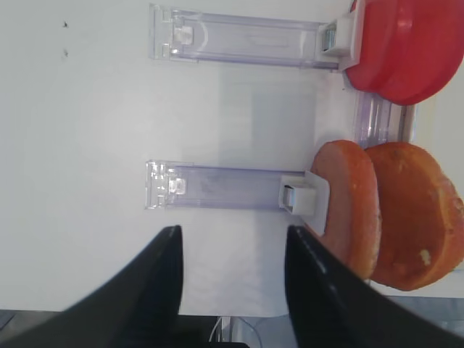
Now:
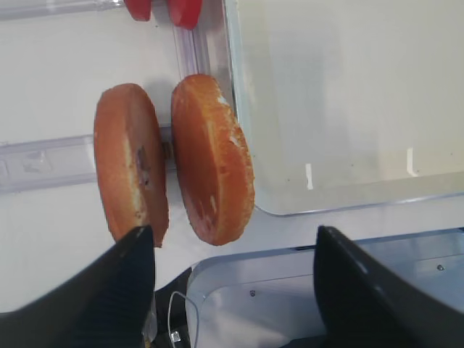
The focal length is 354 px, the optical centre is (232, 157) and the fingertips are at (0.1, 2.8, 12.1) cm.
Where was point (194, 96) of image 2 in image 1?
[419, 164]
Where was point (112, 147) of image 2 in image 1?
[366, 199]
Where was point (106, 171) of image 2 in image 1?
[361, 218]
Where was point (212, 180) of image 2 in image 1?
[434, 237]
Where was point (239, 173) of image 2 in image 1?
[461, 237]
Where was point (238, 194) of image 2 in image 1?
[456, 254]
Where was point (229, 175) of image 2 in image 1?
[454, 236]
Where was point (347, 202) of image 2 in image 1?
out of view
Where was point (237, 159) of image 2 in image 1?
[460, 224]
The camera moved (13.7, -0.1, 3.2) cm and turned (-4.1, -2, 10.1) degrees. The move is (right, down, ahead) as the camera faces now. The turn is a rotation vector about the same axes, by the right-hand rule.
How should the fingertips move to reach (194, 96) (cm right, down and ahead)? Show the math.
Match in image 1: (419, 164)
Lens distortion: small
Corrected for the turn = (419, 164) rotated by (4.1, 2, -10.1) degrees = (432, 104)
Parallax in x = 432 - 194 = 238 px
Pixels from centre = 432 - 232 = 200 px
Depth = (focal length * move right - pixels from centre * move ahead) / parallax = (354 * 13.7 - 200 * 3.2) / 238 = (4849.8 - 640) / 238 = 4209.8 / 238 = 17.7 cm
Right of the camera = (x - centre x) * depth / focal length = (194 - 232) * 17.7 / 354 = -1.9 cm
Down from the camera = (y - centre y) * depth / focal length = (96 - 157) * 17.7 / 354 = -3.1 cm
Offset = (right, down, depth) - fingertips = (-1.9, -3.1, 17.7) - (0.1, 2.8, 12.1) = (-2.0, -5.9, 5.6) cm
Would closing now pinch that exact spot? no
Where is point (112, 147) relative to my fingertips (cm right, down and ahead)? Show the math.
Match in image 1: (366, 199)
Lens distortion: small
Corrected for the turn = (366, 199) rotated by (4.1, 2, -10.1) degrees = (383, 149)
Parallax in x = 383 - 112 = 271 px
Pixels from centre = 383 - 232 = 151 px
Depth = (focal length * move right - pixels from centre * move ahead) / parallax = (354 * 13.7 - 151 * 3.2) / 271 = (4849.8 - 483.2) / 271 = 4366.6 / 271 = 16.1 cm
Right of the camera = (x - centre x) * depth / focal length = (112 - 232) * 16.1 / 354 = -5.5 cm
Down from the camera = (y - centre y) * depth / focal length = (147 - 157) * 16.1 / 354 = -0.5 cm
Offset = (right, down, depth) - fingertips = (-5.5, -0.5, 16.1) - (0.1, 2.8, 12.1) = (-5.6, -3.3, 4.0) cm
Would closing now pinch that exact spot? no
